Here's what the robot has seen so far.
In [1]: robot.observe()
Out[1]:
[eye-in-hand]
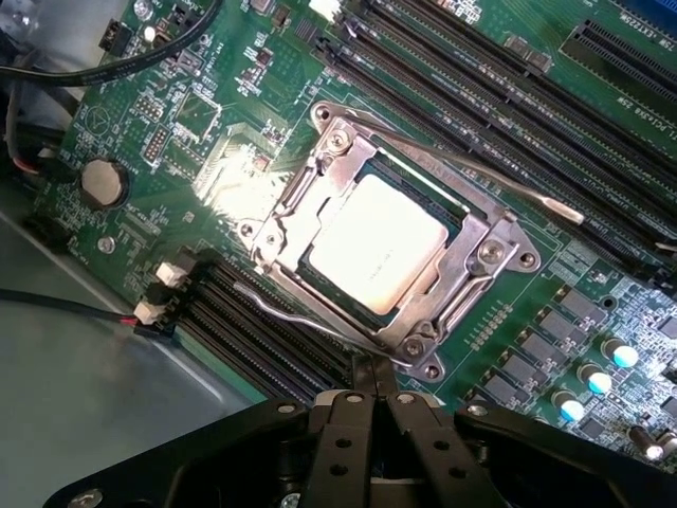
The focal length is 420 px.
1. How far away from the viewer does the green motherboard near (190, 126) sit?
roughly 6.8 inches
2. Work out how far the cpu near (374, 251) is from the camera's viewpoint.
roughly 6.1 inches
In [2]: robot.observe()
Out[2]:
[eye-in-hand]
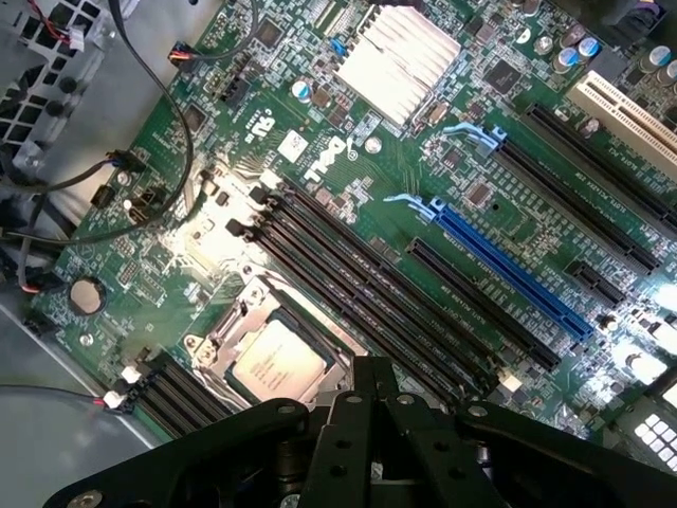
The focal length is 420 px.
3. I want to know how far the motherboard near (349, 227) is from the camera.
roughly 8.4 inches
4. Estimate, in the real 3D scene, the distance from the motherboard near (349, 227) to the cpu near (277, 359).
roughly 3.1 inches
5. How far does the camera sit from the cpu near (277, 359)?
roughly 8.7 inches
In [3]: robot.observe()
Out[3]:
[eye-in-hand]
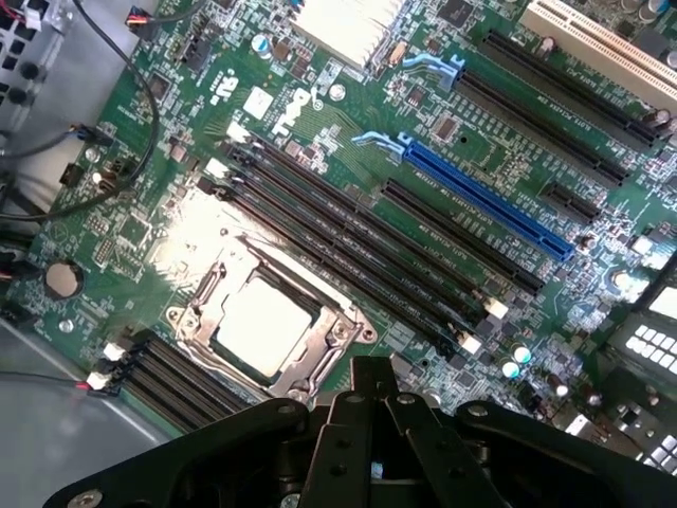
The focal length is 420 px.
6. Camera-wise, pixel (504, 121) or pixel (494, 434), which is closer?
pixel (494, 434)
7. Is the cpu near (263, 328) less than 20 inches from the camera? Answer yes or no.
yes
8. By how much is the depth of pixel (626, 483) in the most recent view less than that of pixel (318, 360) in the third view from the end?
3.8 inches
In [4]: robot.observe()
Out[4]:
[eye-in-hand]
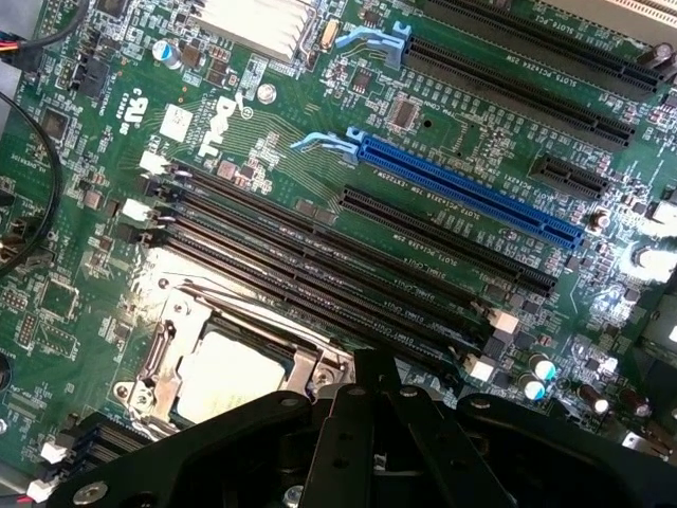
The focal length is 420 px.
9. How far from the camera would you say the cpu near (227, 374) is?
roughly 7.0 inches
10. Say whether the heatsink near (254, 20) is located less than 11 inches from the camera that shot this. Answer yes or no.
yes
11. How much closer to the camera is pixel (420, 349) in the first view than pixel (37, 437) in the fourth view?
1.6 inches
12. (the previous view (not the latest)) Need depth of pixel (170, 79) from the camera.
roughly 8.7 inches
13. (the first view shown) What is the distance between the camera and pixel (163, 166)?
roughly 7.0 inches
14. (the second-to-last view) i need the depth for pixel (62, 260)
roughly 9.4 inches
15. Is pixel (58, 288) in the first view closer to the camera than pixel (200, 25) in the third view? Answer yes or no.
yes
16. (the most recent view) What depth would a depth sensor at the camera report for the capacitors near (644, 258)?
roughly 6.3 inches
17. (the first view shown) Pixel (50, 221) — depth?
roughly 7.6 inches
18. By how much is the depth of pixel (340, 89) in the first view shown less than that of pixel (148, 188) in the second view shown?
2.5 inches
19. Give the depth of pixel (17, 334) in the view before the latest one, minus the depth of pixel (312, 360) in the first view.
2.7 inches
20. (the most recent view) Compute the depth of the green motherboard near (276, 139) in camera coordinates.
roughly 6.8 inches
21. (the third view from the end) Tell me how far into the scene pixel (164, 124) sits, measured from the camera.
roughly 8.9 inches
